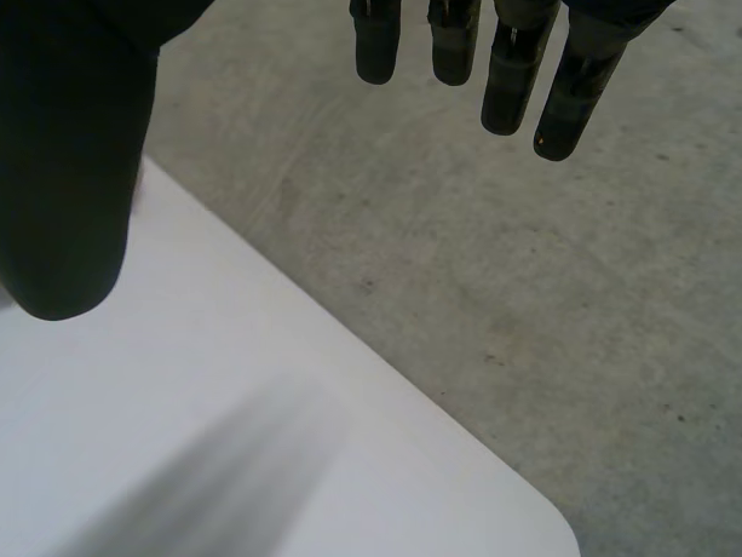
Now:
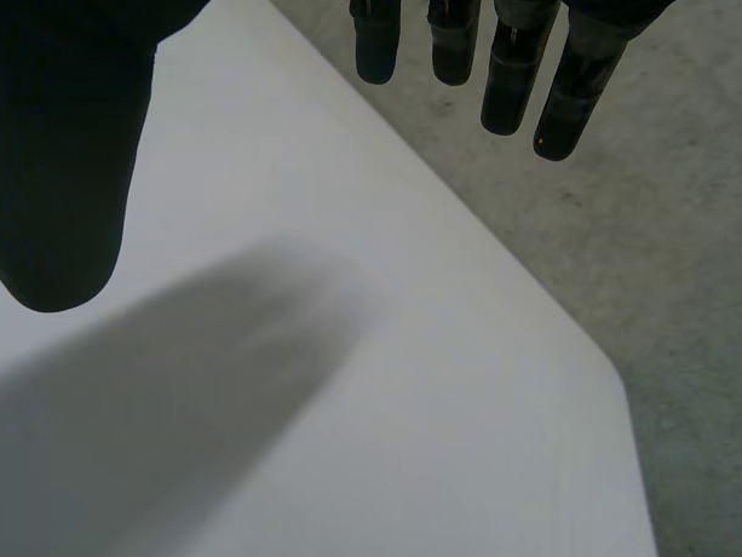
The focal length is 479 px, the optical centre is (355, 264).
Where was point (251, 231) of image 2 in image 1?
[170, 499]
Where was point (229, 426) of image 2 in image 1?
out of view
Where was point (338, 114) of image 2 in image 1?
[267, 313]
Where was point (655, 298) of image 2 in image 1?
[587, 445]
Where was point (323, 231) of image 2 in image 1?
[247, 468]
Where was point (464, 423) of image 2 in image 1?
out of view
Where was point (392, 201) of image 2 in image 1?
[321, 400]
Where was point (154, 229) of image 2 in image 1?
[67, 536]
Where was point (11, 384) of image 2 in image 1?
out of view
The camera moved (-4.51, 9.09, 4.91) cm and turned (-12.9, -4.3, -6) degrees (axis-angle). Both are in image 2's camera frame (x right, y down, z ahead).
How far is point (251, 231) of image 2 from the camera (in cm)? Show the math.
Match in image 1: (170, 499)
Lens distortion: small
With the camera's turn undone = (170, 499) rotated by (12.9, 4.3, 6) degrees = (206, 356)
Parallax in y = 356 − 231 = 125 px
Pixels from centre = 356 − 264 = 92 px
Depth = (focal length × move down − pixels from centre × move ahead) / parallax = (479 × 9.09 − 92 × 4.91) / 125 = (4354.11 − 451.72) / 125 = 3902.39 / 125 = 31.2 cm
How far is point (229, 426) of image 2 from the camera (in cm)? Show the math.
Match in image 1: out of view, so can't triangulate
Estimated depth ≈ 21.0 cm
